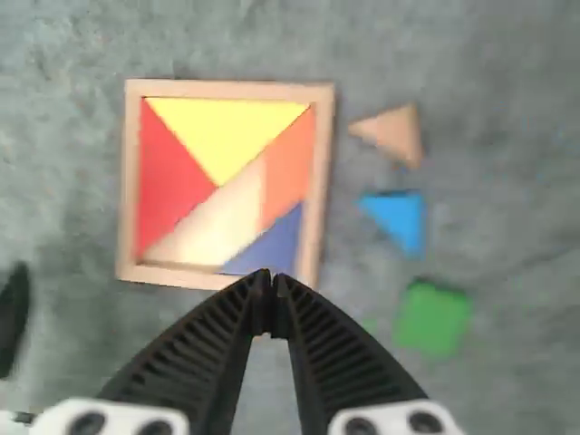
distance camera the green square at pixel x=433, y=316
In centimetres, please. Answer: The camera is 23.4 centimetres from the green square at pixel x=433, y=316.
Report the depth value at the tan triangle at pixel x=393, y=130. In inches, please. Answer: It's roughly 8.8 inches from the lens.
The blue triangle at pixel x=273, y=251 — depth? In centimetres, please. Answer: I'd estimate 24.0 centimetres.
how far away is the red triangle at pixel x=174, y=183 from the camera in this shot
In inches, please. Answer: It's 9.5 inches away.
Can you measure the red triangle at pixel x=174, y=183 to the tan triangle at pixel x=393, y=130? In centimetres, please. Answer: About 12.9 centimetres, straight-line.
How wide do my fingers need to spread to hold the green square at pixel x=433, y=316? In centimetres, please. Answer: Maybe 3.7 centimetres.
